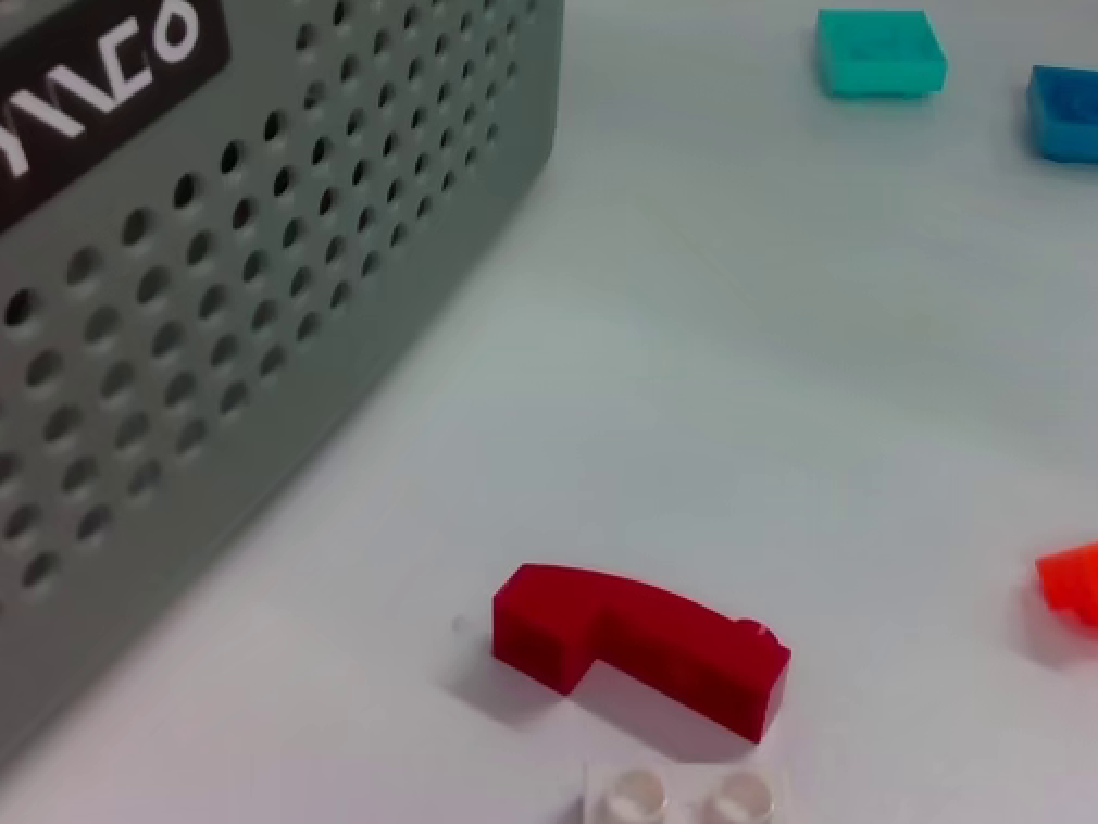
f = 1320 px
Listing them right to left as the camera sees them, which should I name first, the dark red block at <562, 618> or the green block at <875, 51>?
Answer:
the green block
After the green block at <875, 51> and the dark red block at <562, 618> trade places, the green block at <875, 51> ends up on which side of where it started in the image, left or right?
Answer:
left
Suppose the image is mirrored top-to-bottom; is the green block at <875, 51> then positioned lower in it than the dark red block at <562, 618>?
Answer:
yes
Scrolling through this picture from its lower end, which of the green block at <875, 51> or the dark red block at <562, 618> do you come across first?
Answer:
the dark red block
